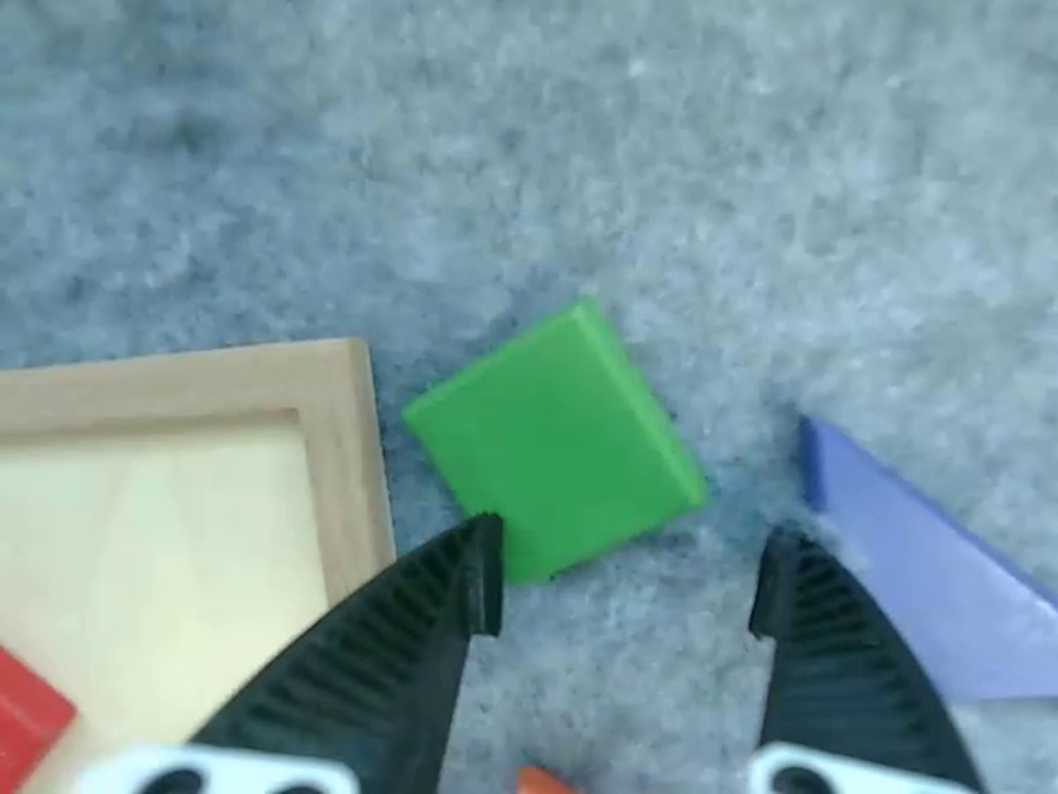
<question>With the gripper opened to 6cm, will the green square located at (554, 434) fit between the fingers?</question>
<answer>Yep.</answer>
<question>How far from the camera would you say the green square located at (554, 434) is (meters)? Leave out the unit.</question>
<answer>0.114</answer>
